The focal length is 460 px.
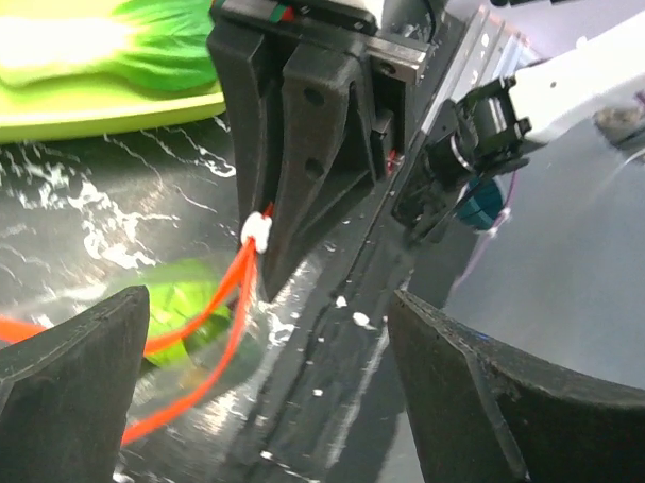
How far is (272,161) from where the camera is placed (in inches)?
7.41

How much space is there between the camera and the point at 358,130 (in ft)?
0.58

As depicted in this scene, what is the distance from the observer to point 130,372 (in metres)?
0.13

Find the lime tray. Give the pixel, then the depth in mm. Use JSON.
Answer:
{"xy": [44, 126], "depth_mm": 349}

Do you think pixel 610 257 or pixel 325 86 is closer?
pixel 325 86

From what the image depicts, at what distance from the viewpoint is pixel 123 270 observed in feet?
1.36

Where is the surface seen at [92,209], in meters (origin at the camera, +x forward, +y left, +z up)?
(0.415, 0.218, 0.030)

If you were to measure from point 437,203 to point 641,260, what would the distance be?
14.28 inches

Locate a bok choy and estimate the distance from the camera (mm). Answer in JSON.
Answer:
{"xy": [107, 52], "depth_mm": 408}

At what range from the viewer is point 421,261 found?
554mm

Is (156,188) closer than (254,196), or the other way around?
(254,196)

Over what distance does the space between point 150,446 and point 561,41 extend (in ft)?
2.50

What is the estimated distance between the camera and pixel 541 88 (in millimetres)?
440

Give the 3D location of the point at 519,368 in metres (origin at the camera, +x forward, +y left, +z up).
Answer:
(0.086, -0.035, -0.023)

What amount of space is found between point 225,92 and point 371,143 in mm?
63

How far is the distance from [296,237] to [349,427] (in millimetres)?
323

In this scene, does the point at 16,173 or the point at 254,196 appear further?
the point at 16,173

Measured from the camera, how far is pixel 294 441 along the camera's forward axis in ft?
1.45

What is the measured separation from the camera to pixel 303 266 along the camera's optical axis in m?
0.49
